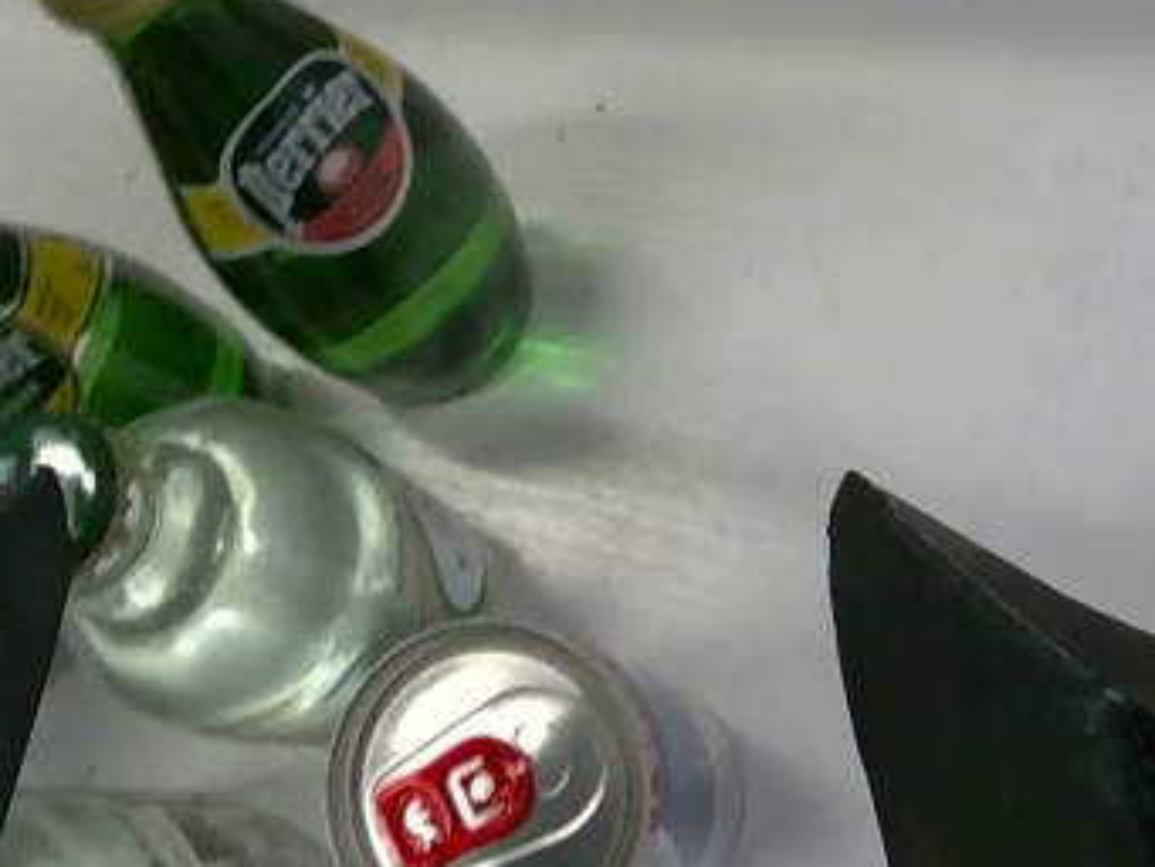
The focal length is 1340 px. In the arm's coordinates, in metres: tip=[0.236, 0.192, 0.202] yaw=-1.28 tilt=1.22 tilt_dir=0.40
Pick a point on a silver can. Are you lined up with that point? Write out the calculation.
Silver can: at (516, 784)
Going straight down, the gripper lands at: (714, 676)
Offset right in the image ≈ -0.011 m
Offset up in the image ≈ -0.027 m
Image right, in the arm's axes = (cos(yaw), sin(yaw)) = (cos(-1.28), sin(-1.28)) = (0.287, -0.958)
Image up, in the arm's axes = (-sin(yaw), cos(yaw)) = (0.958, 0.287)
Move = offset right · image right + offset up · image up = -0.011 · (0.287, -0.958) + (-0.027) · (0.958, 0.287) = (-0.029, 0.003) m
Goal = tip + move = (0.236, 0.192) + (-0.029, 0.003) = (0.207, 0.195) m
Distance to move = √((-0.029)² + 0.003²) = 0.029 m
Lined up (within 0.02 m)? 0.029 ≥ 0.02, so no
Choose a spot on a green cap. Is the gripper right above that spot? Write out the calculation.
Green cap: at (11, 445)
Going straight down, the gripper lands at: (714, 676)
Offset right in the image ≈ -0.079 m
Offset up in the image ≈ 0.021 m
Image right, in the arm's axes = (cos(yaw), sin(yaw)) = (cos(-1.28), sin(-1.28)) = (0.287, -0.958)
Image up, in the arm's axes = (-sin(yaw), cos(yaw)) = (0.958, 0.287)
Move = offset right · image right + offset up · image up = -0.079 · (0.287, -0.958) + 0.021 · (0.958, 0.287) = (-0.003, 0.082) m
Goal = tip + move = (0.236, 0.192) + (-0.003, 0.082) = (0.233, 0.274) m
Distance to move = √((-0.003)² + 0.082²) = 0.082 m
Lined up (within 0.02 m)? 0.082 ≥ 0.02, so no
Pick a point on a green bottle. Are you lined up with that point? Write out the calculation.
Green bottle: at (337, 191)
Going straight down, the gripper lands at: (714, 676)
Offset right in the image ≈ -0.053 m
Offset up in the image ≈ 0.085 m
Image right, in the arm's axes = (cos(yaw), sin(yaw)) = (cos(-1.28), sin(-1.28)) = (0.287, -0.958)
Image up, in the arm's axes = (-sin(yaw), cos(yaw)) = (0.958, 0.287)
Move = offset right · image right + offset up · image up = -0.053 · (0.287, -0.958) + 0.085 · (0.958, 0.287) = (0.066, 0.075) m
Goal = tip + move = (0.236, 0.192) + (0.066, 0.075) = (0.302, 0.267) m
Distance to move = √(0.066² + 0.075²) = 0.100 m
Lined up (within 0.02 m)? 0.100 ≥ 0.02, so no
